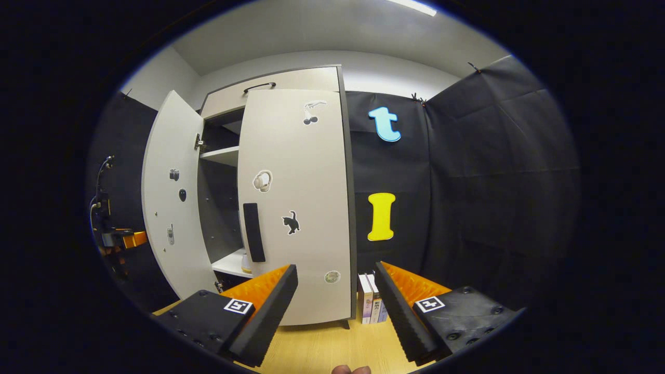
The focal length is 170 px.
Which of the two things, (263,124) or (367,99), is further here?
(367,99)

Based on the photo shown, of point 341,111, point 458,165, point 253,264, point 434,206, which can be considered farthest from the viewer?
point 434,206

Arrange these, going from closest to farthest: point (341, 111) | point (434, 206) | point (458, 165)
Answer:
point (341, 111), point (458, 165), point (434, 206)

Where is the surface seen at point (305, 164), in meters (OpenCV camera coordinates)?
(-0.068, -0.073, 0.391)

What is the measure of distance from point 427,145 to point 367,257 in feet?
3.198

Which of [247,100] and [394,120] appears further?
[394,120]

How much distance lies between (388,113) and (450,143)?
0.489 metres

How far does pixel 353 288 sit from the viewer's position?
1.295 feet

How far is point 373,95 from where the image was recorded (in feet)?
3.387

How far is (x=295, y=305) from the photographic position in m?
0.378

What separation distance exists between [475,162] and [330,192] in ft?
2.771

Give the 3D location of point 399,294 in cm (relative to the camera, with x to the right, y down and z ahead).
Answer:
(4.2, 7.4, 8.0)

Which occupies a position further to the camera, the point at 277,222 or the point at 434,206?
the point at 434,206

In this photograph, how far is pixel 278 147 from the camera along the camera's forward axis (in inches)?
14.99

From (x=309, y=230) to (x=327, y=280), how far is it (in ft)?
0.555

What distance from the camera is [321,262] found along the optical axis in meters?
0.385

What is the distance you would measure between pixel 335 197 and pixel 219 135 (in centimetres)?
55.8

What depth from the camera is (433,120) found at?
978 mm

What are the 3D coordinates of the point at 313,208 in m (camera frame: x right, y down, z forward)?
(-0.047, 0.045, 0.389)

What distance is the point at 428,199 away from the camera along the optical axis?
1.000 m

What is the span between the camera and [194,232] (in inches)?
14.57

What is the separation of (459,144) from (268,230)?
1094 mm

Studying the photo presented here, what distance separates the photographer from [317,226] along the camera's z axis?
1.272 feet
